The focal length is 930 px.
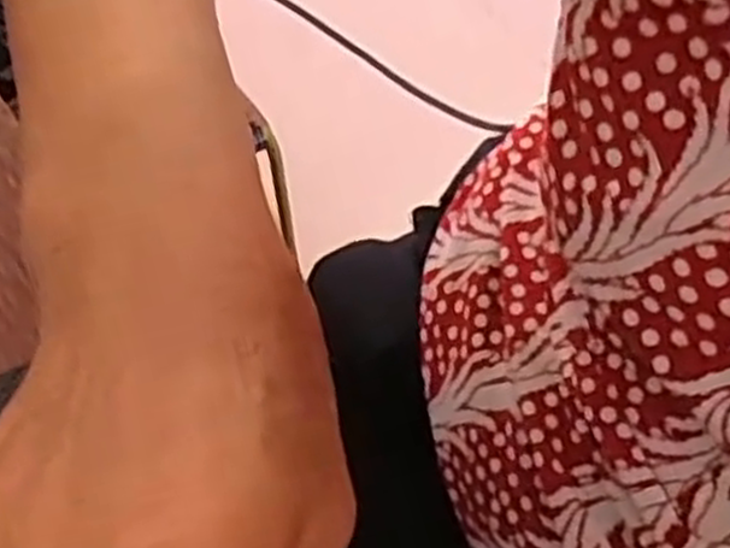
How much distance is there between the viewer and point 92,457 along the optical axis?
14.7 cm

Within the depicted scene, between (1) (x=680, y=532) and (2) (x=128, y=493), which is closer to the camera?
(2) (x=128, y=493)

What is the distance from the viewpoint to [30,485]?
148 mm

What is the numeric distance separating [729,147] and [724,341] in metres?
0.05

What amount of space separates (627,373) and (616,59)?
0.328ft

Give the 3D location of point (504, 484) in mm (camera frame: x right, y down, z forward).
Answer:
(48, 74, 333)

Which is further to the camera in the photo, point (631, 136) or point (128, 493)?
point (631, 136)

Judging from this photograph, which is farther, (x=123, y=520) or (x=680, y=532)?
(x=680, y=532)

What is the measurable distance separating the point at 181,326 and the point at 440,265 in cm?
23.2

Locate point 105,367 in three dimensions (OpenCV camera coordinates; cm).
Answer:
(-4.6, 1.7, 15.9)

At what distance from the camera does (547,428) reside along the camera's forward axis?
12.49 inches

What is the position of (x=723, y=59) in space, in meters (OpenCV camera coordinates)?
(0.080, -0.048, 0.227)

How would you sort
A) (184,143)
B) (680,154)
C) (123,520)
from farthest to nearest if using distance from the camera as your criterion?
(680,154), (184,143), (123,520)

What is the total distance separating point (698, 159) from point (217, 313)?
134 millimetres

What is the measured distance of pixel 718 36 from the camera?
226 millimetres

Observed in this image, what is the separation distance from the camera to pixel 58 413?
0.514 feet

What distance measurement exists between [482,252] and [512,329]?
0.04 metres

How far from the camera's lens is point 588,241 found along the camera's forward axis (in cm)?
27.2

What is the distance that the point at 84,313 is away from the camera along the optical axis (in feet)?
0.55

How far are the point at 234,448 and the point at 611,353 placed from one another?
18.4 cm

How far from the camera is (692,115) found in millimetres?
239

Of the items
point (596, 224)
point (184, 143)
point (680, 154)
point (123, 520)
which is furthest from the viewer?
point (596, 224)

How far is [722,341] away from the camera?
0.25 m
